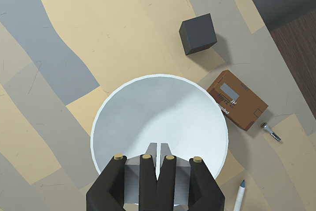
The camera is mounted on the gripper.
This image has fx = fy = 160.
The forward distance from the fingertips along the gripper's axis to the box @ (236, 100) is 4.5 in.
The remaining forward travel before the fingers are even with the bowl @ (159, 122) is 5.0 in.
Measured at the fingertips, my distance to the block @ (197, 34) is 6.3 in.
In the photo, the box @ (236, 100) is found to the right of the gripper.
